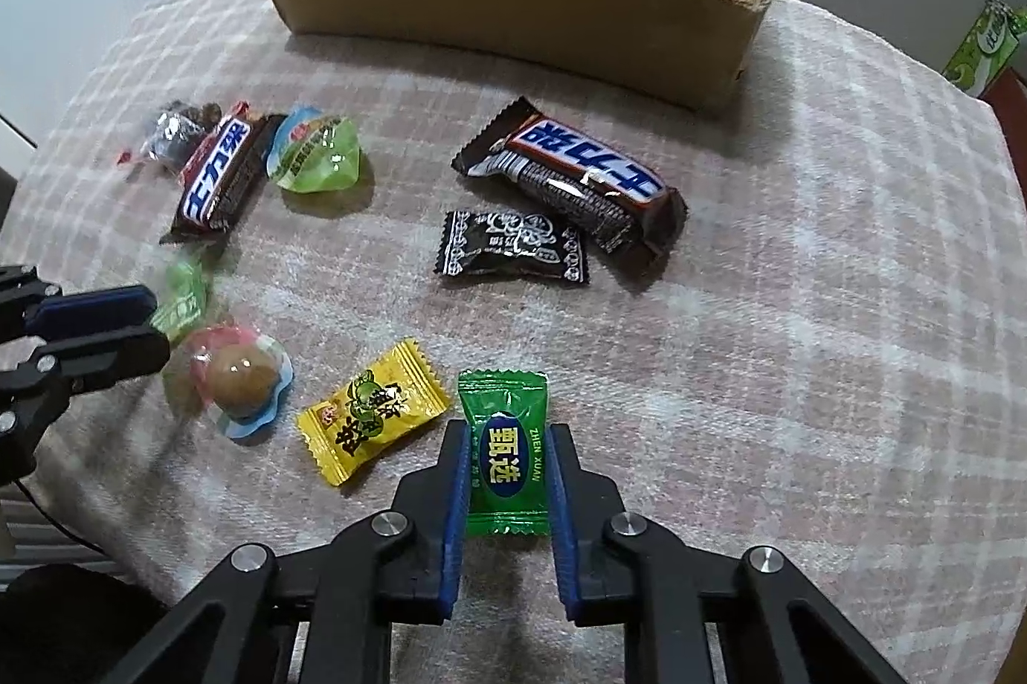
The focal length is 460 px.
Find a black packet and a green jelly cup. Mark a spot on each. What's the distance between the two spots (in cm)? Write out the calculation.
Black packet: at (511, 243), depth: about 15.0 cm
Green jelly cup: at (313, 146), depth: about 16.2 cm
Difference in the image plane: about 8.9 cm
Depth difference = 16.2 - 15.0 = 1.2 cm
Total distance = sqrt(difference in the image plane^2 + depth difference^2) = sqrt(8.9^2 + 1.2^2) = 9.0 cm
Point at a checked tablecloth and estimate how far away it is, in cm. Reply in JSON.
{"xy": [796, 295], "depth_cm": 14.4}
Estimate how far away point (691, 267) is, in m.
0.151
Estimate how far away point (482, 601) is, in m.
0.123
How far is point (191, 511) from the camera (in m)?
0.138
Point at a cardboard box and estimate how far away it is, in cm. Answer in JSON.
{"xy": [520, 10], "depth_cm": 15.6}
